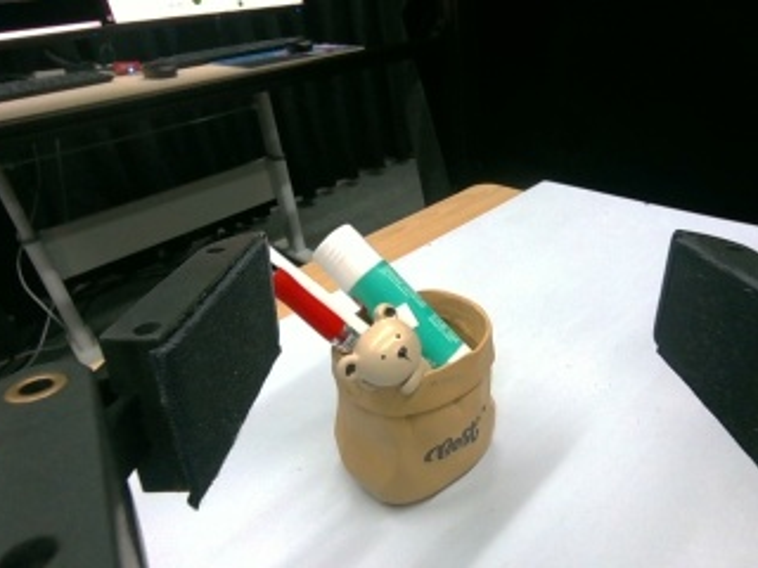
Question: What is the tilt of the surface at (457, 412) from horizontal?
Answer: 88 deg

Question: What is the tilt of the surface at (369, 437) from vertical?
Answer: 6 deg

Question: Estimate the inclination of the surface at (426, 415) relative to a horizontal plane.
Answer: 87 deg

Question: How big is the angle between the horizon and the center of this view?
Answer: 30 deg

